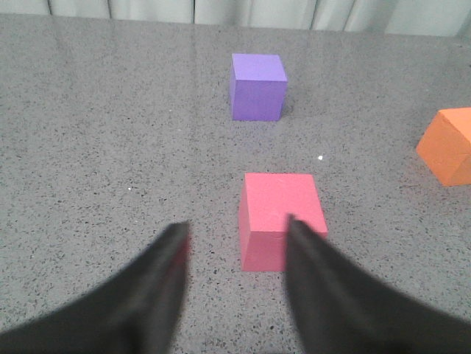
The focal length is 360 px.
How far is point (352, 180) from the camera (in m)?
0.400
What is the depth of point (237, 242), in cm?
33.2
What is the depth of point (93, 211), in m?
0.344
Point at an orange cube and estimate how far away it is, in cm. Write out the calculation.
Pixel: (450, 144)
Edge pixels: (443, 109), (443, 185)
Span in pixels = 185 - 109 = 76 px
Actual span ≈ 8.3 cm
Distance from the camera = focal length * actual span / span in pixels = 360 * 8.3 / 76 = 39.3 cm
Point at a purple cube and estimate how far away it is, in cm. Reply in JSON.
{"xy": [257, 87], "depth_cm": 42.6}
